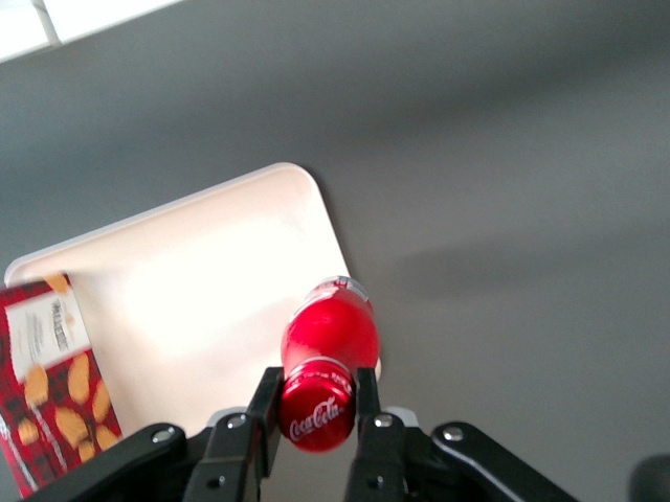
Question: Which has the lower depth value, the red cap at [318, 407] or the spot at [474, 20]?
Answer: The red cap at [318, 407].

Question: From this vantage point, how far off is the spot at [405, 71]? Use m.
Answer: 0.408 m.

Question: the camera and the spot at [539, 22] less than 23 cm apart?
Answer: No.

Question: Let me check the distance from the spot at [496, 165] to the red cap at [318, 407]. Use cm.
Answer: 35.9 cm.

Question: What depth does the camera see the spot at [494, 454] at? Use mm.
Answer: 92 mm.

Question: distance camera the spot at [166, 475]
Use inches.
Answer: 3.2 in.

